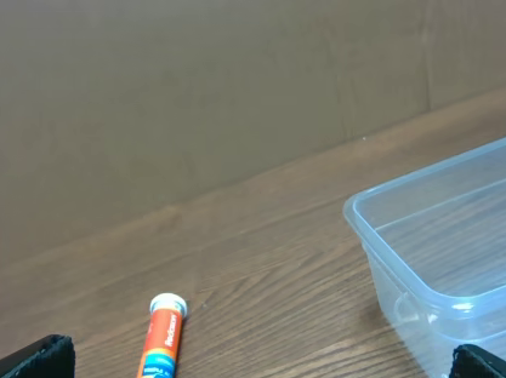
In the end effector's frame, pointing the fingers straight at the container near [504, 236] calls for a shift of 217 mm right and 95 mm down.
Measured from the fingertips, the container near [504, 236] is 335 mm away.
